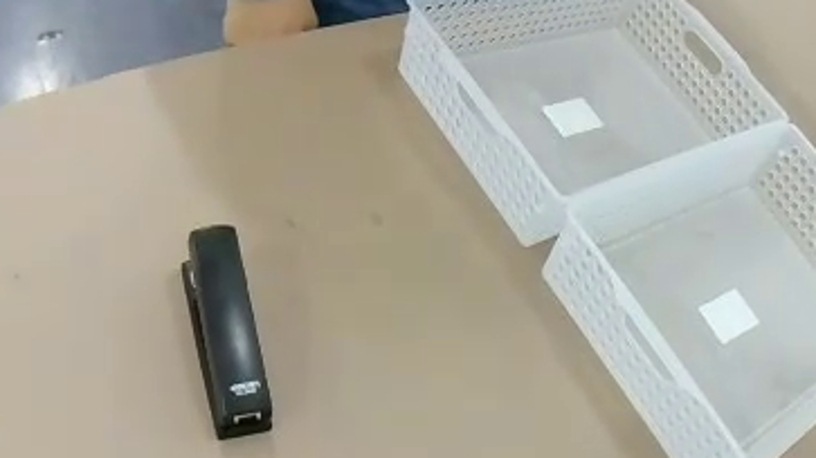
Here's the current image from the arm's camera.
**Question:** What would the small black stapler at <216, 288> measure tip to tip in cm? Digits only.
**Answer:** 11.8

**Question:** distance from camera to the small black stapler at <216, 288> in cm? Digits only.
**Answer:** 42.8

